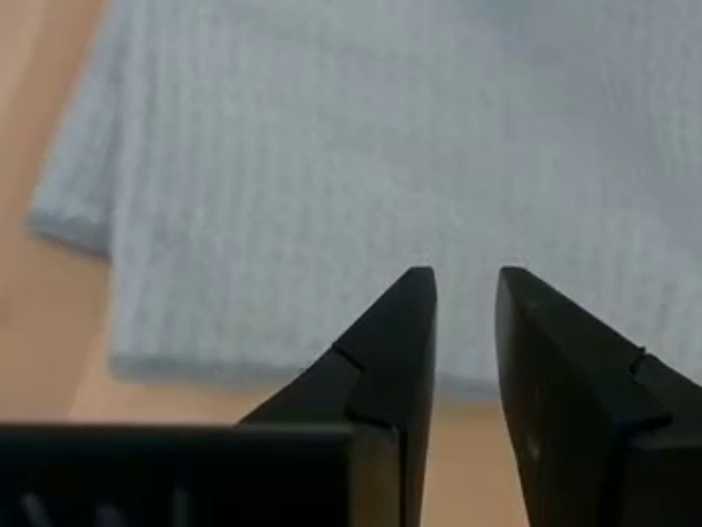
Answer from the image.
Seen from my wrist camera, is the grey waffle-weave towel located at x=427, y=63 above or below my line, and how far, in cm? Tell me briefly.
Target offset 2.1 cm up.
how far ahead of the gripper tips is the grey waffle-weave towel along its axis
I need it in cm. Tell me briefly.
12.3 cm in the pointing direction.
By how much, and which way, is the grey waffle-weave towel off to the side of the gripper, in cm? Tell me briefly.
About 0.4 cm left.
